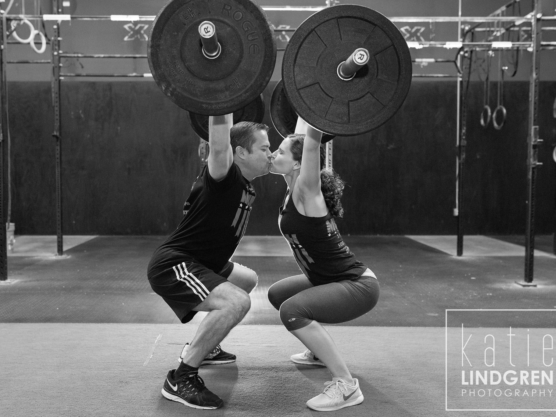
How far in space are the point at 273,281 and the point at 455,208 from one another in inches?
120

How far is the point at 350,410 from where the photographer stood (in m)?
1.99

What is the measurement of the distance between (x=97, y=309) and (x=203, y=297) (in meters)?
1.63

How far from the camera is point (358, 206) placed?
7267mm

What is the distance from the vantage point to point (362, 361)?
8.26 feet

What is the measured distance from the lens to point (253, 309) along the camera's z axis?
11.4 feet

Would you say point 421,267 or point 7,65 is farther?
point 7,65

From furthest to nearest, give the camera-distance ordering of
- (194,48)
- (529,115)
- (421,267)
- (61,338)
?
(421,267) → (529,115) → (61,338) → (194,48)

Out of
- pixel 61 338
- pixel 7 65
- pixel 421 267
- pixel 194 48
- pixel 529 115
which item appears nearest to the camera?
pixel 194 48

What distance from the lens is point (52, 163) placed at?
22.7ft

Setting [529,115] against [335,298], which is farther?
[529,115]

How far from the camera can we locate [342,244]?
2238mm

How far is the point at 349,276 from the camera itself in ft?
7.12

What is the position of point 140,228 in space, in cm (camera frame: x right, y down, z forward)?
(-184, 26, 713)

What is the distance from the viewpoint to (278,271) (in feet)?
15.5

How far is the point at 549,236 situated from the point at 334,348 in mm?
6175

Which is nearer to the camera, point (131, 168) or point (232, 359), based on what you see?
point (232, 359)

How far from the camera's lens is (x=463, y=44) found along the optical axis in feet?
16.6

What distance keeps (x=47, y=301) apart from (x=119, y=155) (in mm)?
3735

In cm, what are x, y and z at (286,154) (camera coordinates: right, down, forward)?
(3, -22, 220)

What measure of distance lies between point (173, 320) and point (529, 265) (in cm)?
274

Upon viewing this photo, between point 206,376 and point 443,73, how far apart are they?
6244mm

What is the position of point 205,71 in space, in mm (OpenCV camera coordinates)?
(-253, -475, 1860)
